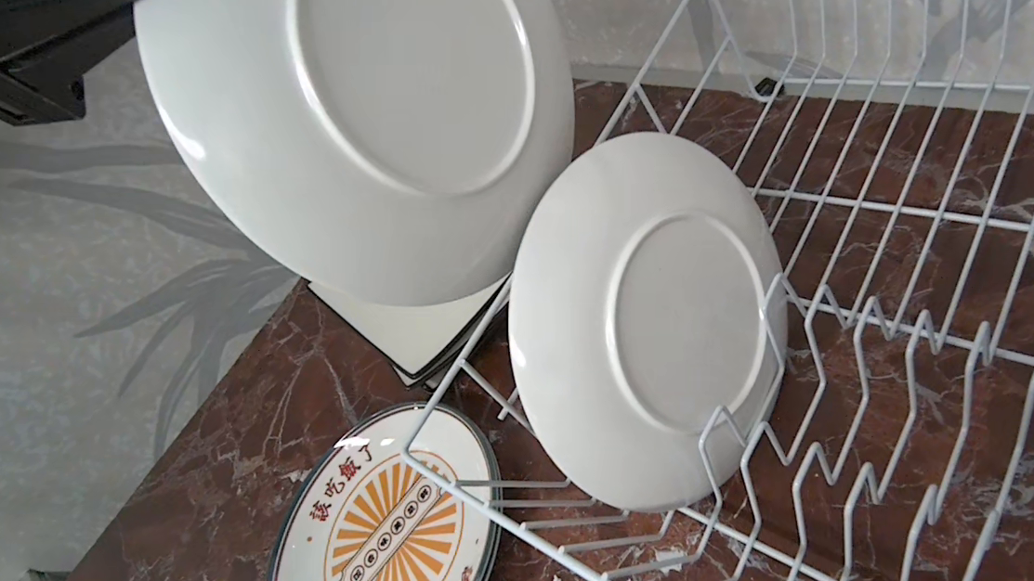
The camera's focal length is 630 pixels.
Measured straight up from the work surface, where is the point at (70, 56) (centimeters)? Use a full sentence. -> Relative to the work surface, the height of the point at (70, 56) is 33.2 centimeters.
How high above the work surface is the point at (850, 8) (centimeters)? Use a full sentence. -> Relative to the work surface, the height of the point at (850, 8) is 4.6 centimeters.
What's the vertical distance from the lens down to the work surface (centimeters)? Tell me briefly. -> The lens's height over the work surface is 37.7 centimeters.
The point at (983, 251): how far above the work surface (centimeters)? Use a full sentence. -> Measured up from the work surface, the point at (983, 251) is at 0.0 centimeters.
